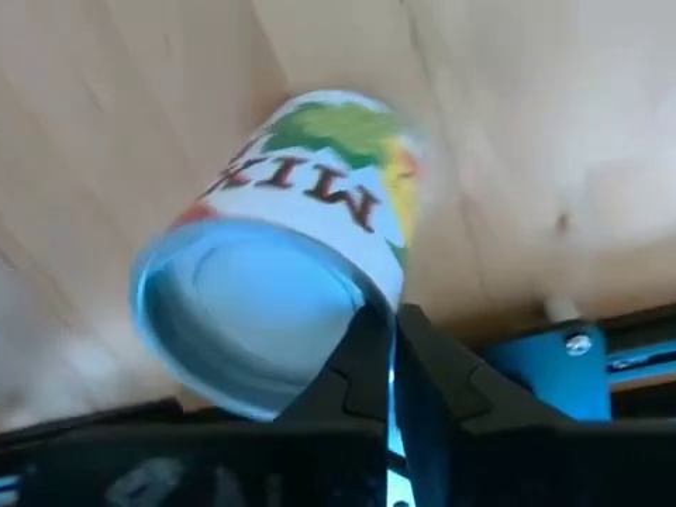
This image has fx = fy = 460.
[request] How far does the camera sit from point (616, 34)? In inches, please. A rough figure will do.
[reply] 6
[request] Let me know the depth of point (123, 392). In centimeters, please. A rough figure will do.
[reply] 26
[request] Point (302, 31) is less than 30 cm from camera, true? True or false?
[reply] True
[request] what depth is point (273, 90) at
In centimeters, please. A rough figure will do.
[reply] 16
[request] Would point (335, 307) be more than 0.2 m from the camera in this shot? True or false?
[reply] False
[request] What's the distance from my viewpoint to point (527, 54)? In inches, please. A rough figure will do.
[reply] 6
